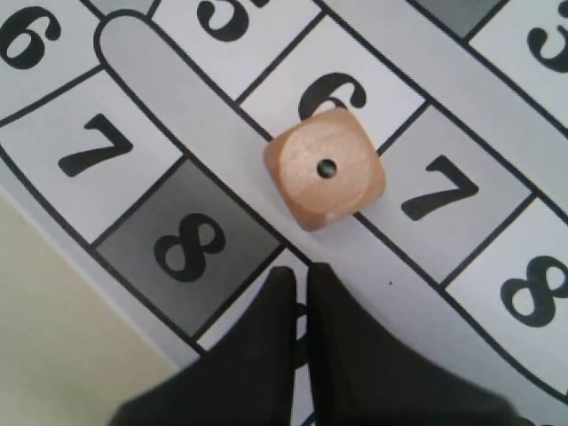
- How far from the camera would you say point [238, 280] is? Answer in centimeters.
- roughly 14.9 cm
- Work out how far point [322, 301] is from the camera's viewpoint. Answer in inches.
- roughly 3.7 in
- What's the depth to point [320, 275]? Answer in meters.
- roughly 0.107 m
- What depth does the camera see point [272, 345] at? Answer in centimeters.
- roughly 7.6 cm
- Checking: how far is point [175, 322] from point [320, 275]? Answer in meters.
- roughly 0.066 m
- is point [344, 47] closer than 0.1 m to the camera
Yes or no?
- no
